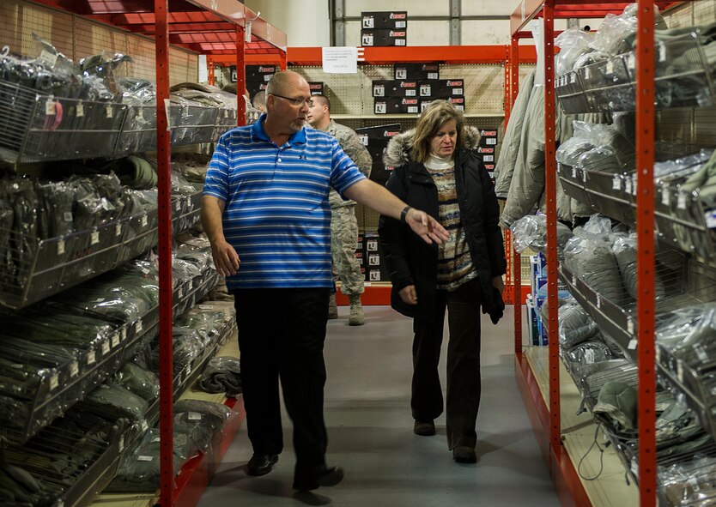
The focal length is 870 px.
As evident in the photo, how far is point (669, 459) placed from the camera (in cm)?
252

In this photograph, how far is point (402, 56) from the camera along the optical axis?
26.7 feet

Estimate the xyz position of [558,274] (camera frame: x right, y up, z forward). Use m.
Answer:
(0.91, -0.09, 3.97)

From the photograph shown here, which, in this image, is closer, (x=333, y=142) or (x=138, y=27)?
(x=333, y=142)

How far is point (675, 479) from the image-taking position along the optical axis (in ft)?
7.62

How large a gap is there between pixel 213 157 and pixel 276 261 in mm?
512

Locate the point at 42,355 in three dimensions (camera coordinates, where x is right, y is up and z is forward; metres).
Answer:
(-0.96, -0.31, 2.66)

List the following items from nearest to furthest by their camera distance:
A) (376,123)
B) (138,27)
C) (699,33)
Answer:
(699,33), (138,27), (376,123)

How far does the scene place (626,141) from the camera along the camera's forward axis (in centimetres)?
327

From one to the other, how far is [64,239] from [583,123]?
2.35m

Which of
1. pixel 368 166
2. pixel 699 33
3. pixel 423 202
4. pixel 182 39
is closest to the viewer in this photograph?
pixel 699 33

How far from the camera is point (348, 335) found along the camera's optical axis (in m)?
6.87

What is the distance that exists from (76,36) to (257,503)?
7.38ft

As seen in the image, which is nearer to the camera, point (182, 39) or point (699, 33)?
point (699, 33)

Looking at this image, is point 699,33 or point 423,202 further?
point 423,202

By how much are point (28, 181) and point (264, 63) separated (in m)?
5.72

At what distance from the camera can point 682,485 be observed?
2.29m

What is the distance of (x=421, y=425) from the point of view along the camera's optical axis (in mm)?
4449

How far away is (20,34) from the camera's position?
3.40 m

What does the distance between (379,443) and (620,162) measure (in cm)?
193

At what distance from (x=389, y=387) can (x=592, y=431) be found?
1679 millimetres

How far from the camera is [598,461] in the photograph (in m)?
3.55

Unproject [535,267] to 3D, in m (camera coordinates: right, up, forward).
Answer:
(1.14, -0.09, 5.60)
